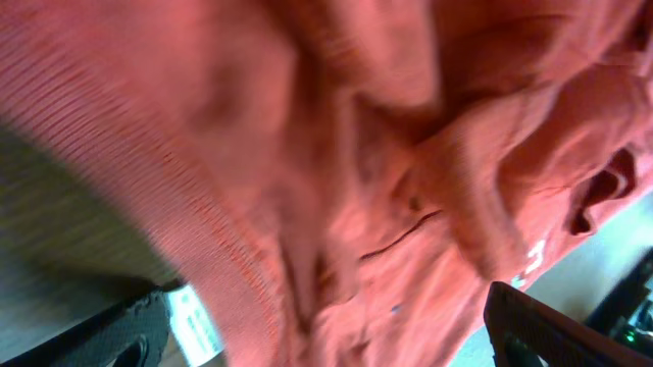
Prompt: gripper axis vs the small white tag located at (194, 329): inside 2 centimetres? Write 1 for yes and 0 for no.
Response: 0

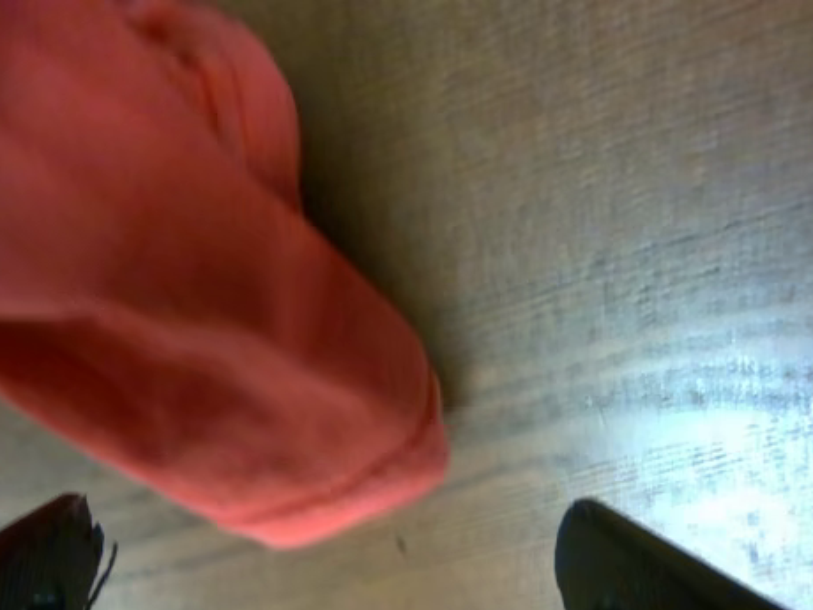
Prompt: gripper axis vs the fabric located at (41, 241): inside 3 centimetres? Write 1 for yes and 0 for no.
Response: 0

